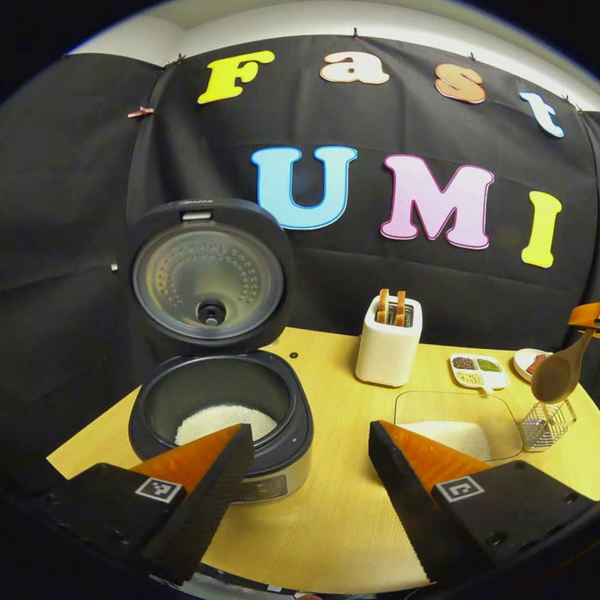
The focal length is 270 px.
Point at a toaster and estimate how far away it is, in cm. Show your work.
Location: (387, 349)
Opposite edges: (362, 332), (418, 344)
Size in the image = √((418 − 362)² + (344 − 332)²) = 57 px
Physical size ≈ 11.8 cm
Depth = focal length × physical size ÷ size in the image = 270 × 11.8 ÷ 57 = 55.9 cm
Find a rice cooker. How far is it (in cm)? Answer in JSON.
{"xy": [218, 417], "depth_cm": 37.4}
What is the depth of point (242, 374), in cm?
38.9
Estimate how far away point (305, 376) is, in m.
0.589
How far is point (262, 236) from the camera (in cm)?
28.7
